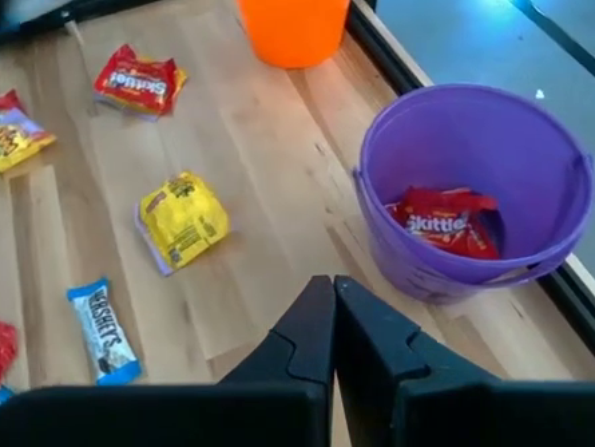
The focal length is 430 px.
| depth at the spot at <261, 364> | 6 centimeters. |
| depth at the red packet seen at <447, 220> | 36 centimeters. |
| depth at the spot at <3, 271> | 38 centimeters. |
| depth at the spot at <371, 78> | 48 centimeters. |
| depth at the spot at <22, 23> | 51 centimeters. |
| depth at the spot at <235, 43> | 52 centimeters. |
